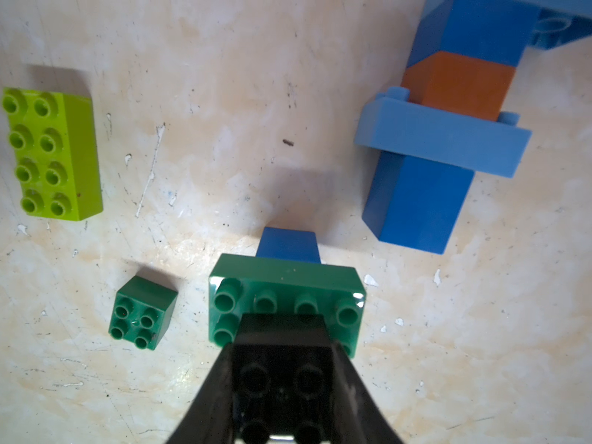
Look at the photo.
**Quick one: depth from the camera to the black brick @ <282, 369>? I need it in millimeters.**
Around 77 millimeters

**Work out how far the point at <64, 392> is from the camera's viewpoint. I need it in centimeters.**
Around 19.7 centimeters

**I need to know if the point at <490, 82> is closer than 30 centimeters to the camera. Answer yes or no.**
Yes

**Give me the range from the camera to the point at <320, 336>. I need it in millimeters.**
Around 82 millimeters

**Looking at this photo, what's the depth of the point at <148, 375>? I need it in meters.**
Around 0.190 meters

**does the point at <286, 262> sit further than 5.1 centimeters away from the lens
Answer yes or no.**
Yes

